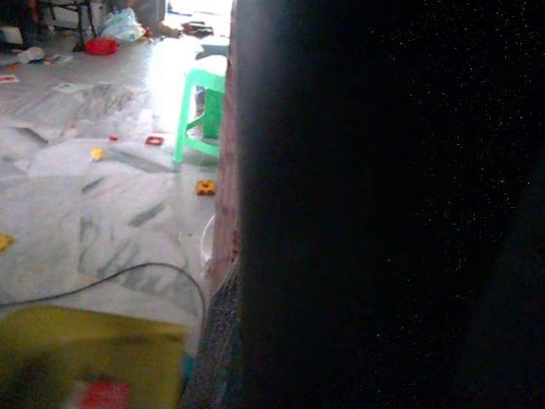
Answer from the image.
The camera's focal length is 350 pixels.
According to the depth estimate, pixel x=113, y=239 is 1.067 metres from the camera.
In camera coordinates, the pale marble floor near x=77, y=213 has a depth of 1.133 metres.
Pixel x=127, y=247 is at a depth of 1.047 metres.
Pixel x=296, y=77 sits 0.053 metres from the camera.
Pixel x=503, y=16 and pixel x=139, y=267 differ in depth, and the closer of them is pixel x=503, y=16.
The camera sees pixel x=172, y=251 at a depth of 1.060 metres.
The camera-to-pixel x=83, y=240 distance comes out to 1.044 metres.
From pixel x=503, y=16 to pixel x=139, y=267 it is 1.056 metres.
